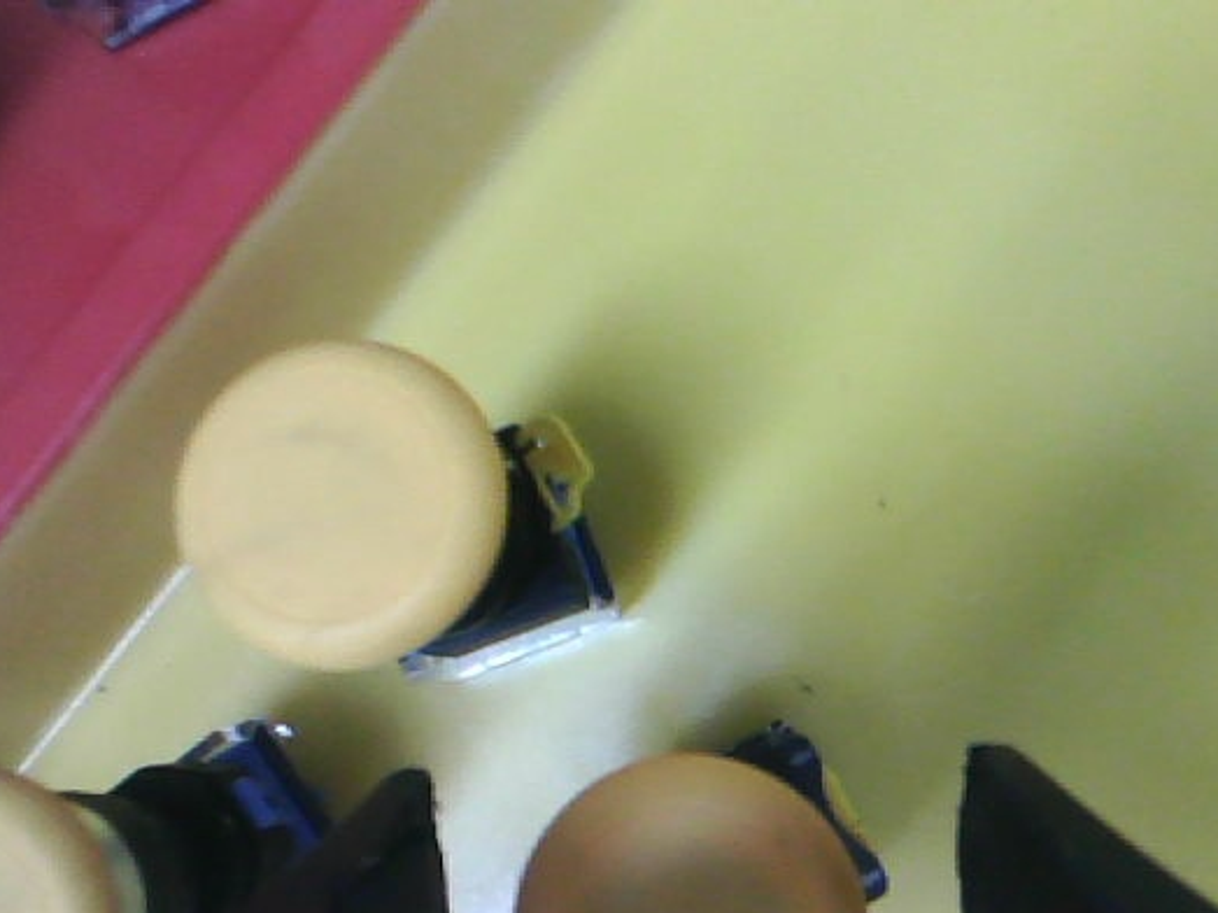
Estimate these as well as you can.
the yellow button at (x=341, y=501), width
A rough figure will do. About 4cm.
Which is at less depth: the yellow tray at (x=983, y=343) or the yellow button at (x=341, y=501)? The yellow button is nearer the lens.
